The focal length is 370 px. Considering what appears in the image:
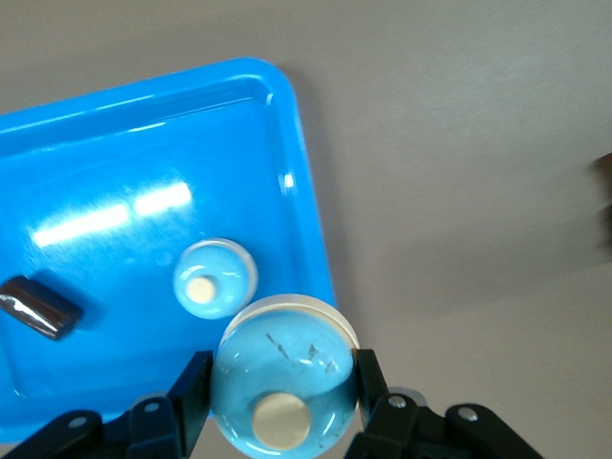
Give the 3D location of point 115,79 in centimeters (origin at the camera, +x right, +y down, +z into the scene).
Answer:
(-15.6, -12.2, 29.7)

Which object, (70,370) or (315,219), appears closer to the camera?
(315,219)

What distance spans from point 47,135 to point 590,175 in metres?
0.419

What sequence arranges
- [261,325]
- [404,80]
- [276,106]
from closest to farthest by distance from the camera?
[261,325], [276,106], [404,80]

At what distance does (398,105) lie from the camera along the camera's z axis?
0.925ft

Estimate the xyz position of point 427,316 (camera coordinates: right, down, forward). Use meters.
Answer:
(0.097, 0.069, 0.300)

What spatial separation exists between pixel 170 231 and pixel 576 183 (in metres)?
0.321

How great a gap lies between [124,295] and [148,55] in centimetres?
19.9

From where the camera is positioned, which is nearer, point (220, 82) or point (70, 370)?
point (220, 82)

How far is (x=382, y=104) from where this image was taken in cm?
28.3

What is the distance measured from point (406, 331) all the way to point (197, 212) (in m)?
0.197

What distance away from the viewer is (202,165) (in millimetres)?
296

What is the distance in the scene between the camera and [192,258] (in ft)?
0.903

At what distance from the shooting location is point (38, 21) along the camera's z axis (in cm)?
29.6

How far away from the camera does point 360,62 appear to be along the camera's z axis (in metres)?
0.280

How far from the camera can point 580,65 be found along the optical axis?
26.9cm

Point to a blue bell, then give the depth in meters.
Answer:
(280,389), 0.127 meters

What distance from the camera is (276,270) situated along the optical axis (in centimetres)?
30.2
